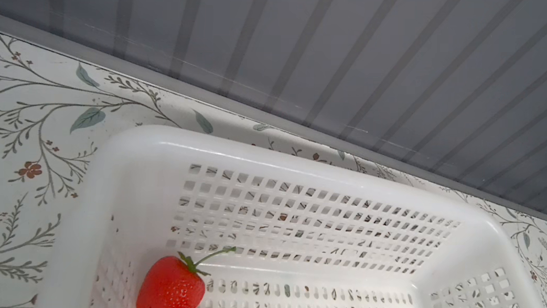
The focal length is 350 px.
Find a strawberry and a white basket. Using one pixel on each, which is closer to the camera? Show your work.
Strawberry: pixel (172, 290), depth ≈ 23.4 cm
White basket: pixel (372, 285), depth ≈ 35.7 cm
Compare the depths: 23.4 < 35.7
Answer: strawberry
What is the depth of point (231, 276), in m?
0.292
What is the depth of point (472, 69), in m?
0.415
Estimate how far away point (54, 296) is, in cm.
14.4
